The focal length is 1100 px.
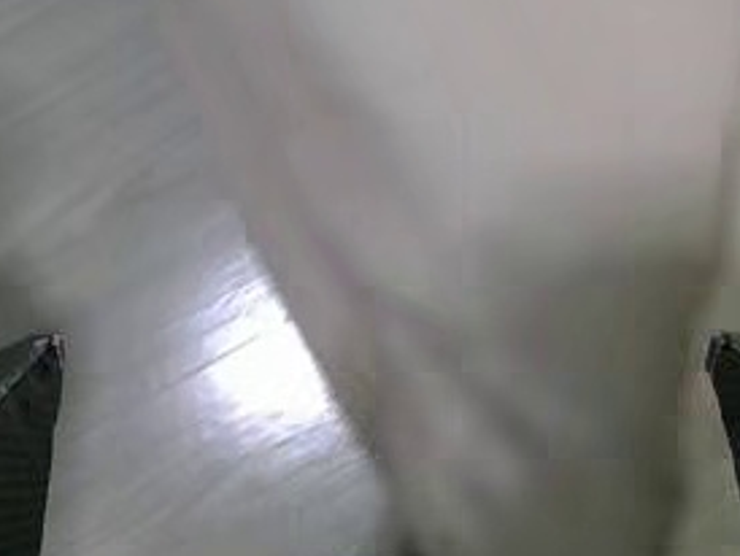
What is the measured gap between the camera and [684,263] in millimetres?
213

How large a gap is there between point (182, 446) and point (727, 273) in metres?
0.464

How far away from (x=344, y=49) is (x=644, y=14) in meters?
0.063

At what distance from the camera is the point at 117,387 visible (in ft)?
2.088

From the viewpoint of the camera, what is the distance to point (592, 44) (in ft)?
0.702

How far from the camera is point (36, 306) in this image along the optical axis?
2.108ft

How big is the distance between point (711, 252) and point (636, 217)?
0.015 meters

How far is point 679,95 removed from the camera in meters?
0.210

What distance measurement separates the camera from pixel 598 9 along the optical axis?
0.702 ft

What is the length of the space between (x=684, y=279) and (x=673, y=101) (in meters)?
0.034

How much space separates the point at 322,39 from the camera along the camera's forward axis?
23.9 cm

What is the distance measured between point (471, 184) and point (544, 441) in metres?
0.057

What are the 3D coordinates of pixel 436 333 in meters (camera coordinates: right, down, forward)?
(0.014, 0.012, 0.242)

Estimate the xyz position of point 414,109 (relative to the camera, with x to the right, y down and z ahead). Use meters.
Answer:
(0.009, -0.036, 0.229)

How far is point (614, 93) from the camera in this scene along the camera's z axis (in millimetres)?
213

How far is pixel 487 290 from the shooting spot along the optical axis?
0.230 meters

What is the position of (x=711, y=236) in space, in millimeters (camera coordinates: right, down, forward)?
(64, -8, 212)

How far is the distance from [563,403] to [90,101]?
0.485 m
